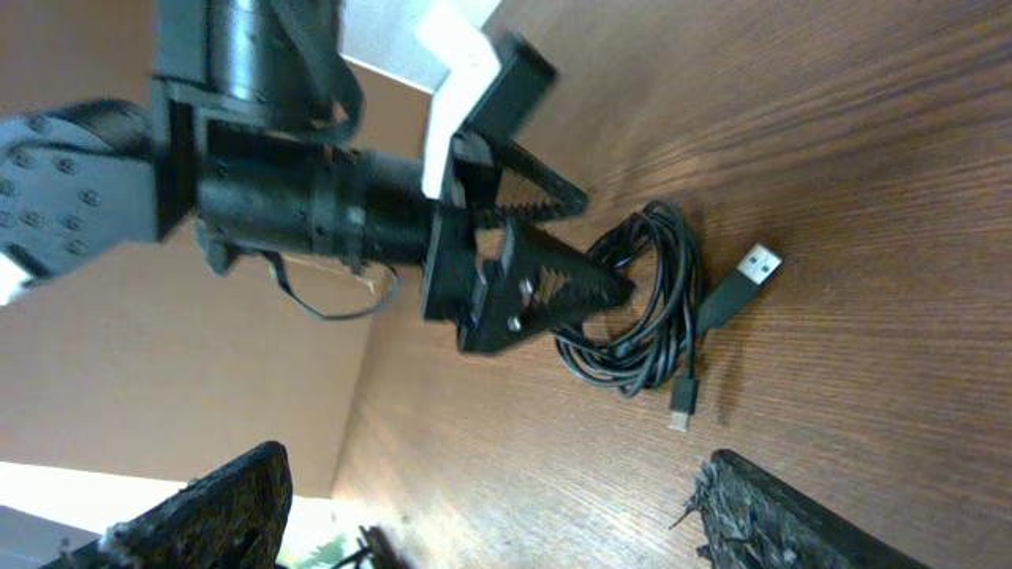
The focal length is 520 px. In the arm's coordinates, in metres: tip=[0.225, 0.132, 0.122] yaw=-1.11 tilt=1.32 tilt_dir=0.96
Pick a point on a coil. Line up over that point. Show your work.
Coil: pixel (657, 299)
Where the gripper would land: (912, 529)
Offset right in the picture ≈ -0.071 m
Offset up in the picture ≈ 0.114 m
Picture right, in the arm's axes = (cos(yaw), sin(yaw)) = (cos(-1.11), sin(-1.11)) = (0.445, -0.896)
Picture up, in the arm's axes = (-sin(yaw), cos(yaw)) = (0.896, 0.445)
Move = offset right × picture right + offset up × picture up = -0.071 × (0.445, -0.896) + 0.114 × (0.896, 0.445) = (0.071, 0.114) m
Goal = tip + move = (0.225, 0.132) + (0.071, 0.114) = (0.296, 0.246) m
Length of the move = √(0.071² + 0.114²) = 0.134 m
Lined up to begin with (within 0.02 m)? 0.134 ≥ 0.02, so no
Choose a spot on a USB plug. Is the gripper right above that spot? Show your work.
USB plug: pixel (759, 261)
Where the gripper would land: (912, 529)
Offset right in the picture ≈ -0.017 m
Offset up in the picture ≈ 0.105 m
Picture right, in the arm's axes = (cos(yaw), sin(yaw)) = (cos(-1.11), sin(-1.11)) = (0.445, -0.896)
Picture up, in the arm's axes = (-sin(yaw), cos(yaw)) = (0.896, 0.445)
Move = offset right × picture right + offset up × picture up = -0.017 × (0.445, -0.896) + 0.105 × (0.896, 0.445) = (0.087, 0.062) m
Goal = tip + move = (0.225, 0.132) + (0.087, 0.062) = (0.312, 0.194) m
Length of the move = √(0.087² + 0.062²) = 0.107 m
Lined up (within 0.02 m)? 0.107 ≥ 0.02, so no
